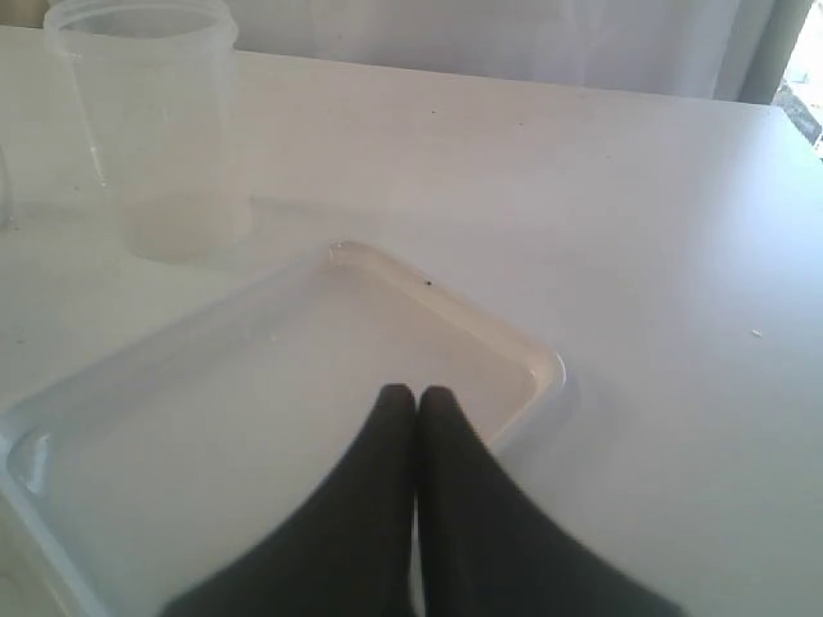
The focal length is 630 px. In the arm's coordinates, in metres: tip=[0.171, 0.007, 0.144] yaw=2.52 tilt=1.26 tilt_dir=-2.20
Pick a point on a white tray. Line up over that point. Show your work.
White tray: pixel (540, 360)
Where the gripper would land: below the image
Gap right in the image: about 0.071 m
Gap up in the image: about 0.154 m
Image right, in the arm's axes = (cos(yaw), sin(yaw)) = (cos(2.52), sin(2.52)) = (-0.813, 0.582)
Image up, in the arm's axes = (-sin(yaw), cos(yaw)) = (-0.582, -0.813)
Move = gap right * image right + gap up * image up = 0.071 * (-0.813, 0.582) + 0.154 * (-0.582, -0.813) = (-0.147, -0.084) m
Target = tip + move = (0.171, 0.007) + (-0.147, -0.084) = (0.024, -0.077) m
Distance to move = sqrt((-0.147)^2 + (-0.084)^2) = 0.169 m
Lined up before moving (within 0.02 m)? 0.169 >= 0.02, so no
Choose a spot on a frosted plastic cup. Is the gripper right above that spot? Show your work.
Frosted plastic cup: pixel (161, 130)
Where the gripper would land: below the image
Gap right in the image: about -0.125 m
Gap up in the image: about 0.231 m
Image right, in the arm's axes = (cos(yaw), sin(yaw)) = (cos(2.52), sin(2.52)) = (-0.813, 0.582)
Image up, in the arm's axes = (-sin(yaw), cos(yaw)) = (-0.582, -0.813)
Move = gap right * image right + gap up * image up = -0.125 * (-0.813, 0.582) + 0.231 * (-0.582, -0.813) = (-0.033, -0.261) m
Target = tip + move = (0.171, 0.007) + (-0.033, -0.261) = (0.138, -0.254) m
Distance to move = sqrt((-0.033)^2 + (-0.261)^2) = 0.263 m
Lined up (within 0.02 m)? 0.263 >= 0.02, so no
